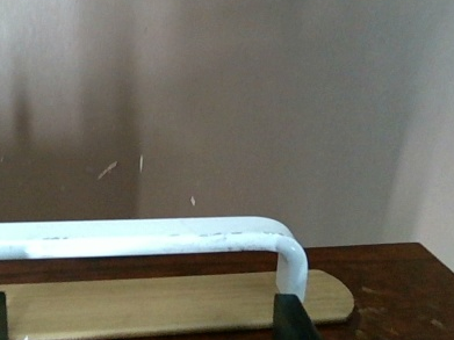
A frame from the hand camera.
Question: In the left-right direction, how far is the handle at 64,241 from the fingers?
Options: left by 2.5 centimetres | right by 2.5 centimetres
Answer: left by 2.5 centimetres

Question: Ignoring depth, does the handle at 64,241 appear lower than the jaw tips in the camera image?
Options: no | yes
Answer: no

